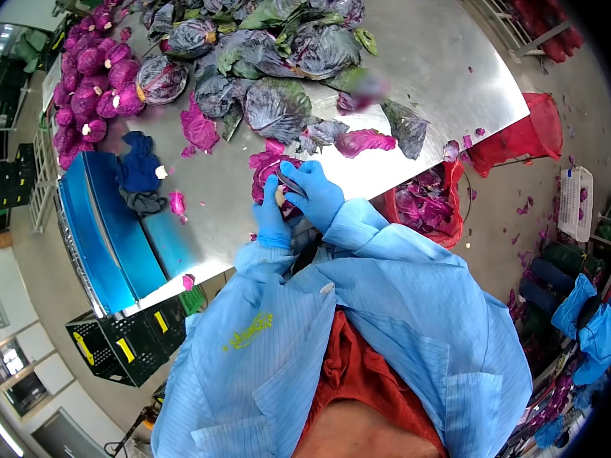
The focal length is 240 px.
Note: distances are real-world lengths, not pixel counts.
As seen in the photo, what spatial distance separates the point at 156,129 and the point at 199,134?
182 mm

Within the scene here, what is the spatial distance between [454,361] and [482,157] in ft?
3.94

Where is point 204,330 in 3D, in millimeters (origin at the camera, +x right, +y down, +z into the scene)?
(-114, 118, 234)

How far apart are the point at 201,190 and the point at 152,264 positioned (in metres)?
0.27

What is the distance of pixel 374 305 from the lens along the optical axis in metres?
0.23

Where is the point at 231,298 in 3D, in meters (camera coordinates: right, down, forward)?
(-0.096, 0.092, 0.289)

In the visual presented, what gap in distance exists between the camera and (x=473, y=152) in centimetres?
98.3

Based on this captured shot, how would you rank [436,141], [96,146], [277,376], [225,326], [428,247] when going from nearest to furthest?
[277,376] < [225,326] < [428,247] < [436,141] < [96,146]

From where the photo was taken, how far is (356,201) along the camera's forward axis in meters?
0.42

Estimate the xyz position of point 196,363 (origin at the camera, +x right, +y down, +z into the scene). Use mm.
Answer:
(-109, 140, 194)

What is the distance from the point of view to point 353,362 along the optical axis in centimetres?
17.4

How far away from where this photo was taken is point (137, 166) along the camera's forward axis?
1.783 ft

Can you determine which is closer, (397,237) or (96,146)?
(397,237)

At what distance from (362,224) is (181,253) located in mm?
517

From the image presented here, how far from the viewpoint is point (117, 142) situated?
0.58 metres

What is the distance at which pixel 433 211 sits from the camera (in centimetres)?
72.6

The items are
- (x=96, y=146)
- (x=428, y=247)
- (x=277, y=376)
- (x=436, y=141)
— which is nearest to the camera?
(x=277, y=376)

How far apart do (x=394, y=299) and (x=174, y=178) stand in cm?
61.3

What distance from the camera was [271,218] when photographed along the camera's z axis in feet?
1.33

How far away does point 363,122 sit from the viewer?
0.50 meters

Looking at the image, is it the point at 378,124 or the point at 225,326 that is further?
the point at 378,124

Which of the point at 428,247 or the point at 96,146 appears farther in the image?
the point at 96,146

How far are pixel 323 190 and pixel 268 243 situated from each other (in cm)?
12.6
